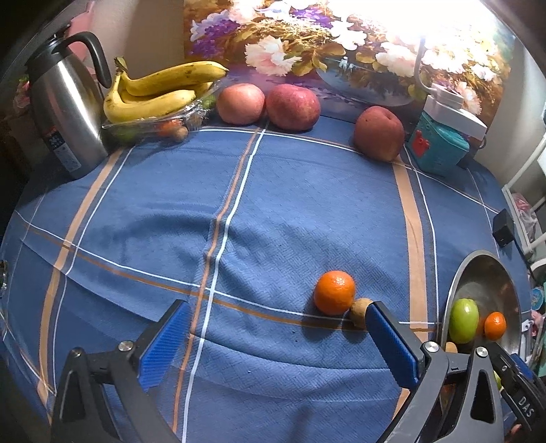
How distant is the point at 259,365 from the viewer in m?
0.150

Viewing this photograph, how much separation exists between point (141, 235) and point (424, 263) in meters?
0.316

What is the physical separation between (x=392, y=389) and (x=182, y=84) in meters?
0.451

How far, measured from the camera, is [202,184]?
22.7cm

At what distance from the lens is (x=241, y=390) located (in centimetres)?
13.9

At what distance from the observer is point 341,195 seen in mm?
226

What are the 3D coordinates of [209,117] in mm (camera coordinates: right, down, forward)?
(-104, -191, 274)

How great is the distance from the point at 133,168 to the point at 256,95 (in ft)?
0.678

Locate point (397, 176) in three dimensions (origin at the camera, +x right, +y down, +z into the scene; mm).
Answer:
(171, -90, 250)

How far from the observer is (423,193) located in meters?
0.242

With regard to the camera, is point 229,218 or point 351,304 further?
point 229,218

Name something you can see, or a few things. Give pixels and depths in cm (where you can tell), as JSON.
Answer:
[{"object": "teal box", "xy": [439, 148], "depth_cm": 22.3}, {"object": "small brown fruit", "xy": [360, 312], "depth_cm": 15.5}, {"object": "steel kettle", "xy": [65, 112]}, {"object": "clear tray", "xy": [196, 116]}, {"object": "bowl", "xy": [478, 273]}]

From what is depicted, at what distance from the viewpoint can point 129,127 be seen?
220 millimetres

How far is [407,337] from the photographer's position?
72 millimetres

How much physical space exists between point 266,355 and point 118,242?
19.7 centimetres

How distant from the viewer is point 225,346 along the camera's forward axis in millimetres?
156

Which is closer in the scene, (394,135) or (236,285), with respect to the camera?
(236,285)

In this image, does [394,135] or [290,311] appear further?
[394,135]
